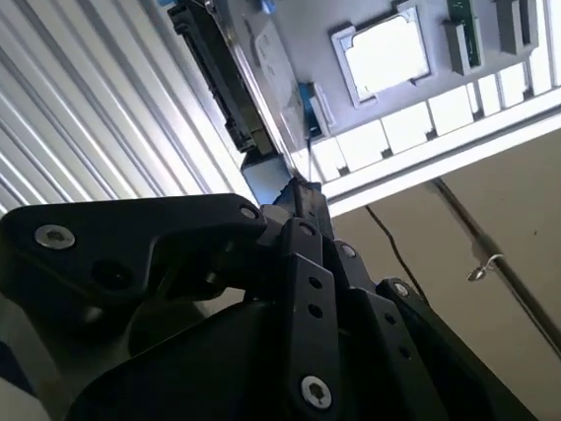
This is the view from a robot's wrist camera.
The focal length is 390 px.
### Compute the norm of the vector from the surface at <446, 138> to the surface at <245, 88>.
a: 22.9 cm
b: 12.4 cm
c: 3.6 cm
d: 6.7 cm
a

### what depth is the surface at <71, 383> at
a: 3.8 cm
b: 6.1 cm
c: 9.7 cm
b

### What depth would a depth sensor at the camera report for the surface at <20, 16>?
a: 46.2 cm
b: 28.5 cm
b

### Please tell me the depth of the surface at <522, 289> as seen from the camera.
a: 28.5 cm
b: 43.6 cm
b

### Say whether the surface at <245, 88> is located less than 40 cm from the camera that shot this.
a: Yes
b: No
a

